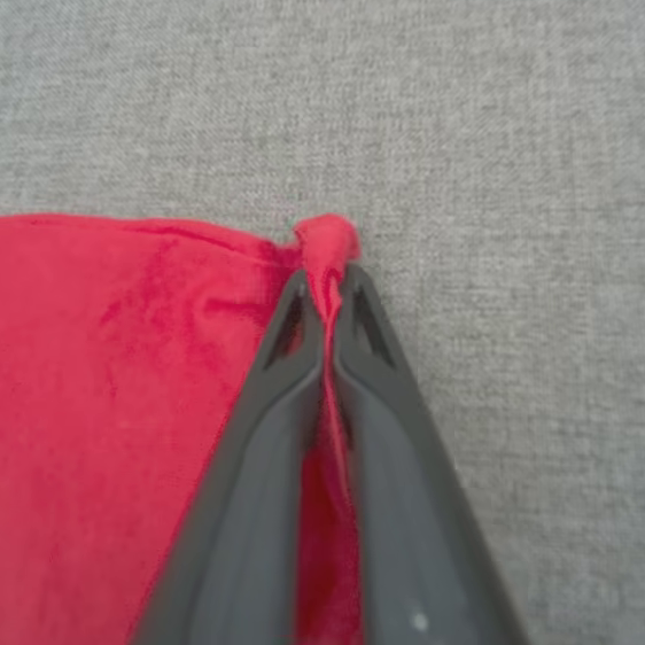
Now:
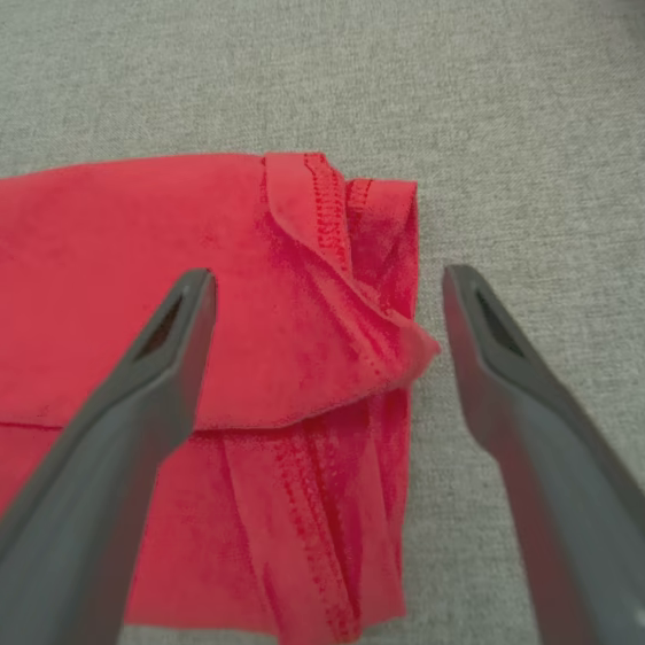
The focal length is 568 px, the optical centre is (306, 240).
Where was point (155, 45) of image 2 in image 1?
[21, 186]
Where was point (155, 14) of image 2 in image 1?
[31, 107]
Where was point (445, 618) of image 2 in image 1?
out of view
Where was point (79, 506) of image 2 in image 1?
on the gripper
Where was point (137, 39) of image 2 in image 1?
out of view
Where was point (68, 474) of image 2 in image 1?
on the gripper
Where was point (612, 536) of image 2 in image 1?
on the gripper
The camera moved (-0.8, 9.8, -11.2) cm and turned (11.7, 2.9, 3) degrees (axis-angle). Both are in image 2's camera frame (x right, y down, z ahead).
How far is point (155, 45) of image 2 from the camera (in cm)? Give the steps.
Match in image 1: (21, 186)
Lens distortion: small
With the camera's turn undone = (21, 186) rotated by (-11.7, -2.9, -3) degrees = (-17, 319)
Shift in y = 319 - 45 = 274 px
Pixels from centre = 319 - 240 = 79 px
Depth = (focal length * move down - pixels from centre * move ahead) / shift = (568 * 9.8 - 79 * (-11.2)) / 274 = (5566.4 - (-884.8)) / 274 = 6451.2 / 274 = 23.5 cm
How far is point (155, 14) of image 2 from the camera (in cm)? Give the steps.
Match in image 1: (31, 107)
Lens distortion: small
With the camera's turn undone = (31, 107) rotated by (-11.7, -2.9, -3) degrees = (-2, 239)
Shift in y = 239 - 14 = 225 px
Pixels from centre = 239 - 240 = -1 px
Depth = (focal length * move down - pixels from centre * move ahead) / shift = (568 * 9.8 - (-1) * (-11.2)) / 225 = (5566.4 - 11.2) / 225 = 5555.2 / 225 = 24.7 cm
